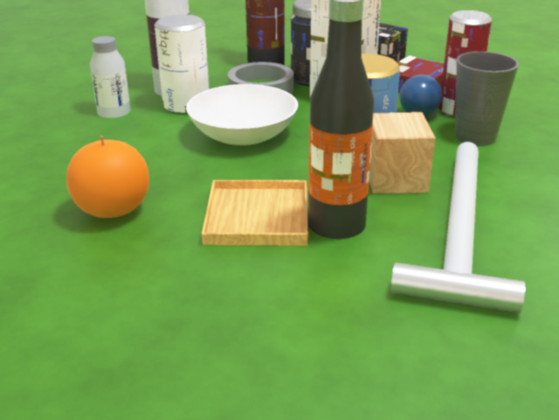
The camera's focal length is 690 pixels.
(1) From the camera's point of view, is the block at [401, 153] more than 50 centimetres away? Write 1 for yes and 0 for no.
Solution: 1
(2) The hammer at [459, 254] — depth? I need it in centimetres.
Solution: 62.2
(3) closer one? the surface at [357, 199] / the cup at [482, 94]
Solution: surface at [357, 199]
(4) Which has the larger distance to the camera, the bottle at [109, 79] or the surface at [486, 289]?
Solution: bottle at [109, 79]
